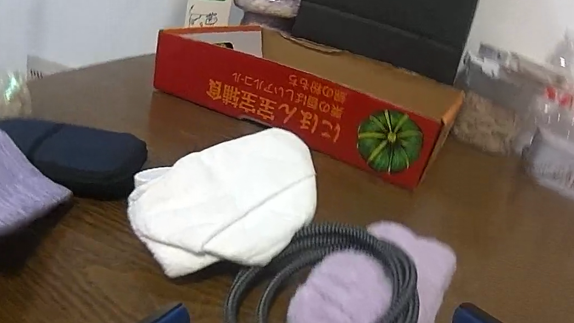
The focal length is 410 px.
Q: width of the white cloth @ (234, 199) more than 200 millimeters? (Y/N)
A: N
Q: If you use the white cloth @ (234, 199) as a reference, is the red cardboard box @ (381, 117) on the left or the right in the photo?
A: right
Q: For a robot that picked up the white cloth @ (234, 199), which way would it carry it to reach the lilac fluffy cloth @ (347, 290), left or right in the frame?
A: right
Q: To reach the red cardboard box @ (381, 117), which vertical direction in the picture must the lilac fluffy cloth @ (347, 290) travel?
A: up
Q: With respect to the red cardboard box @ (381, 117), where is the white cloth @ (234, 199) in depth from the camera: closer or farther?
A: closer
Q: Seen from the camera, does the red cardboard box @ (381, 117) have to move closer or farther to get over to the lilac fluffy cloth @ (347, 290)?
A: closer
